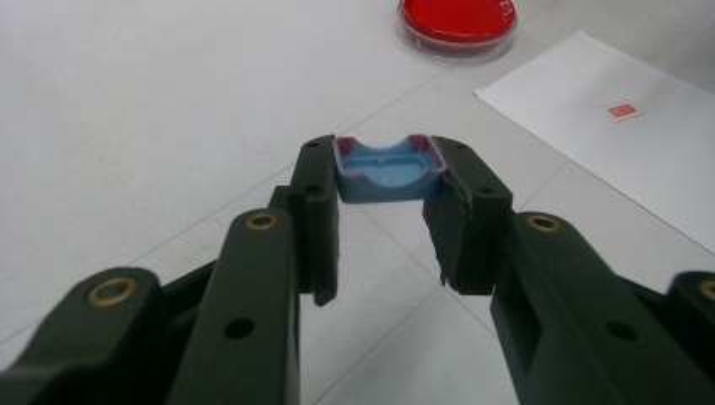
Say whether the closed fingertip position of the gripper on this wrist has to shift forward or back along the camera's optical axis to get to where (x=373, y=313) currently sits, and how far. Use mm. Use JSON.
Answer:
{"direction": "forward", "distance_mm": 36}

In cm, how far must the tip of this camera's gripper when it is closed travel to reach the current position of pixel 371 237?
5.8

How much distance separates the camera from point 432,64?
9.19 inches

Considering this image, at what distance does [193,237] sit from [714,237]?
0.232 m

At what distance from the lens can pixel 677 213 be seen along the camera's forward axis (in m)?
0.170

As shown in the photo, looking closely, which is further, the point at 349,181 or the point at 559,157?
the point at 559,157

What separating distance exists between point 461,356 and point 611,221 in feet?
0.322

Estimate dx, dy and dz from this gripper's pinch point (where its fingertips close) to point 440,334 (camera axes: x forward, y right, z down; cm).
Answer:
(3.1, 2.7, 5.5)

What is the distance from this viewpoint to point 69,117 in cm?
20.4

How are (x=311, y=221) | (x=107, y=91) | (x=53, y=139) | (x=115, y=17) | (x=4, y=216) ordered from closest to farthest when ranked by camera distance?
(x=311, y=221) → (x=4, y=216) → (x=53, y=139) → (x=107, y=91) → (x=115, y=17)

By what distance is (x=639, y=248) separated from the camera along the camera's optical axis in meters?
0.159

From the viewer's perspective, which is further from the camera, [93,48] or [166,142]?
[93,48]

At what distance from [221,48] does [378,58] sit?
105mm

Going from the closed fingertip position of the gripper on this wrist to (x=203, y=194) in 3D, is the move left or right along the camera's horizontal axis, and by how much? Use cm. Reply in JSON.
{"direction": "left", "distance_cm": 7.9}

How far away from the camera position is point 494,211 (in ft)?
0.207

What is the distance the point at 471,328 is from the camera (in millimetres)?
140

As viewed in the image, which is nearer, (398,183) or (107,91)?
(398,183)

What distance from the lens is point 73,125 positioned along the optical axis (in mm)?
200

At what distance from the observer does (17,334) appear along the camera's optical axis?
0.134 metres

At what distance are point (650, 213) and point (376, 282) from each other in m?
0.133

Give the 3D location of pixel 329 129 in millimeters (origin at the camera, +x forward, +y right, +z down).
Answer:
(201, -15, -40)

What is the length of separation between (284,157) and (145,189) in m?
0.068

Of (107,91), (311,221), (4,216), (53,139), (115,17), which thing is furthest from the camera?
(115,17)

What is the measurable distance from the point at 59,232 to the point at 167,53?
136 millimetres

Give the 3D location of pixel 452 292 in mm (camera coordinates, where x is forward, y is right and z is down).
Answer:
(148, 38, 36)

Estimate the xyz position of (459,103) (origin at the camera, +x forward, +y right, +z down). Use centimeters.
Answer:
(21.3, 5.9, -5.8)

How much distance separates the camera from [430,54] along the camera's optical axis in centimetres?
23.9
